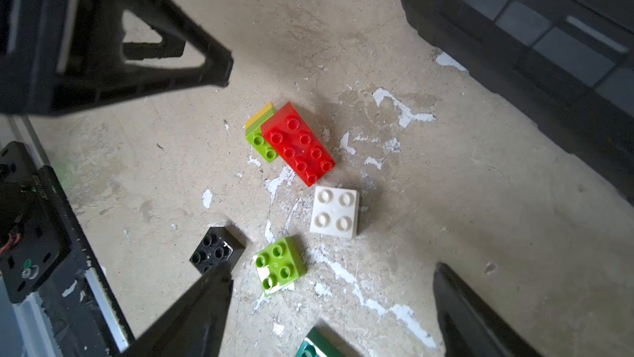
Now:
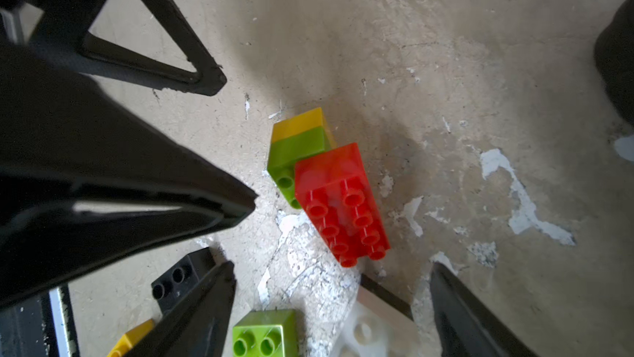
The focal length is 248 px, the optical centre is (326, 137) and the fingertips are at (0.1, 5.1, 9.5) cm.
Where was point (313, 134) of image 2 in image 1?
[268, 112]
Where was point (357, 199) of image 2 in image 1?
[295, 123]
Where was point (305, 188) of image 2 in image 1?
[266, 130]
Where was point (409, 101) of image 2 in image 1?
[325, 83]
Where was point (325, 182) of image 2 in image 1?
[276, 122]
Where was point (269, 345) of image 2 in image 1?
[278, 250]
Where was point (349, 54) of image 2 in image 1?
[282, 72]
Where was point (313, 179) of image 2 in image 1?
[269, 125]
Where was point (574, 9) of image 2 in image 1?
[394, 3]
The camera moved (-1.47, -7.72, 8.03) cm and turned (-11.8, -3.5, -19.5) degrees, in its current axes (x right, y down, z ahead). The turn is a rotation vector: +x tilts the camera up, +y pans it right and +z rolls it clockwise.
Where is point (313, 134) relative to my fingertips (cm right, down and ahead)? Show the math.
Match in image 1: (268, 112)
Lens distortion: small
Without the rotation = (268, 112) rotated by (11.8, 3.5, 19.5) degrees = (302, 44)
Shift in y = 44 - 134 = -90 px
Pixels from centre = 44 - 137 = -93 px
Depth = (focal length · move down - pixels from centre · move ahead) / shift = (248 · (-7.72) - (-93) · 8.03) / (-90) = (-1914.56 - (-746.79)) / (-90) = -1167.77 / (-90) = 13.0 cm
Right of the camera = (x - centre x) · depth / focal length = (313 - 326) · 13.0 / 248 = -0.7 cm
Down from the camera = (y - centre y) · depth / focal length = (134 - 137) · 13.0 / 248 = -0.2 cm
Offset = (right, down, depth) - fingertips = (-0.7, -0.2, 13.0) - (0.1, 5.1, 9.5) = (-0.8, -5.3, 3.5) cm
Between the fingers? no
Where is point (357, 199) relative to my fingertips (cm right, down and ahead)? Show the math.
Match in image 1: (295, 123)
Lens distortion: small
Without the rotation = (295, 123) rotated by (11.8, 3.5, 19.5) degrees = (325, 64)
Shift in y = 64 - 199 = -135 px
Pixels from centre = 64 - 137 = -73 px
Depth = (focal length · move down - pixels from centre · move ahead) / shift = (248 · (-7.72) - (-73) · 8.03) / (-135) = (-1914.56 - (-586.19)) / (-135) = -1328.37 / (-135) = 9.8 cm
Right of the camera = (x - centre x) · depth / focal length = (357 - 326) · 9.8 / 248 = 1.2 cm
Down from the camera = (y - centre y) · depth / focal length = (199 - 137) · 9.8 / 248 = 2.5 cm
Offset = (right, down, depth) - fingertips = (1.2, 2.5, 9.8) - (0.1, 5.1, 9.5) = (1.1, -2.6, 0.3) cm
Between the fingers? no
